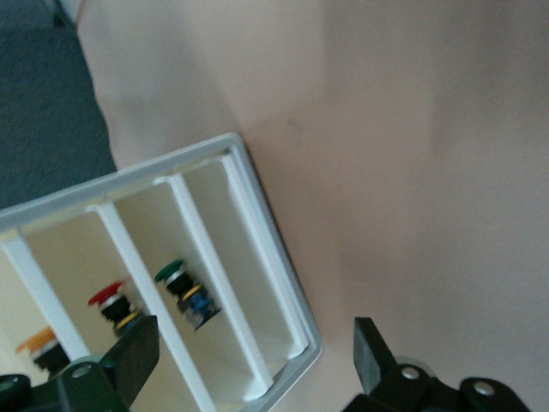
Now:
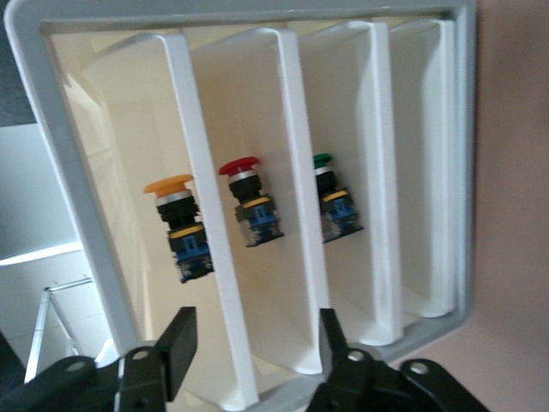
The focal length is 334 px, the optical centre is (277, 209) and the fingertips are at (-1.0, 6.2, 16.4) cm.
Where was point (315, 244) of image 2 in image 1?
[175, 341]
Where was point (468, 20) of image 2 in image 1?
[240, 151]
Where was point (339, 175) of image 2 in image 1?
[192, 272]
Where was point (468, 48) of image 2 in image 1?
[247, 168]
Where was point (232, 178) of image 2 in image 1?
[102, 306]
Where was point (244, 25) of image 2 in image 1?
[71, 209]
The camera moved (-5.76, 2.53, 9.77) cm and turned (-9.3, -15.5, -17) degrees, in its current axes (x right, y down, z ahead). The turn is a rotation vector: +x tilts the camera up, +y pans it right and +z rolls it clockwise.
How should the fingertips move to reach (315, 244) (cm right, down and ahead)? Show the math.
Same point in image 1: (175, 341)
Lens distortion: small
Without the rotation = (175, 341) rotated by (9.3, 15.5, 17) degrees = (247, 258)
Parallax in x = 247 − 315 = -68 px
Pixels from centre = 247 − 277 = -30 px
Depth = (focal length × move right − pixels from centre × move ahead) / parallax = (334 × (-5.76) − (-30) × 9.77) / (-68) = (-1923.84 − (-293.1)) / (-68) = -1630.74 / (-68) = 24.0 cm
Right of the camera = (x − centre x) × depth / focal length = (315 − 277) × 24.0 / 334 = 2.7 cm
Down from the camera = (y − centre y) × depth / focal length = (244 − 209) × 24.0 / 334 = 2.5 cm
Offset = (right, down, depth) − fingertips = (2.7, 2.5, 24.0) − (-1.0, 6.2, 16.4) = (3.7, -3.7, 7.6) cm
Is that point where the fingertips would close? no
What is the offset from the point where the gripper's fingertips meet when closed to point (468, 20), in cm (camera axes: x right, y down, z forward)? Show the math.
Same point in image 1: (240, 151)
Lens distortion: small
Without the rotation = (240, 151) rotated by (9.3, 15.5, 17) degrees = (358, 97)
Parallax in x = 358 − 468 = -110 px
Pixels from centre = 358 − 277 = 81 px
Depth = (focal length × move right − pixels from centre × move ahead) / parallax = (334 × (-5.76) − 81 × 9.77) / (-110) = (-1923.84 − 791.37) / (-110) = -2715.21 / (-110) = 24.7 cm
Right of the camera ≈ 14.4 cm
Down from the camera ≈ -14.2 cm
Offset = (right, down, depth) − fingertips = (14.4, -14.2, 24.7) − (-1.0, 6.2, 16.4) = (15.4, -20.4, 8.3) cm
Is that point where the fingertips would close? no
